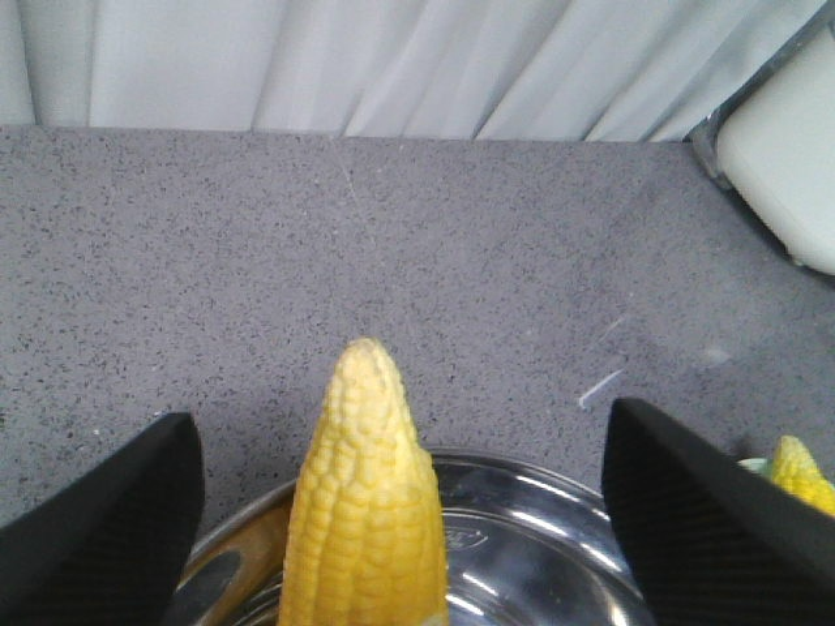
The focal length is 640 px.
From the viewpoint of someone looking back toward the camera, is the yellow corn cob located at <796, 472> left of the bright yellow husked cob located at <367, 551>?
yes
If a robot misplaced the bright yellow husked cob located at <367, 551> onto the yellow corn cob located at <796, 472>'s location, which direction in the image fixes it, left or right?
left
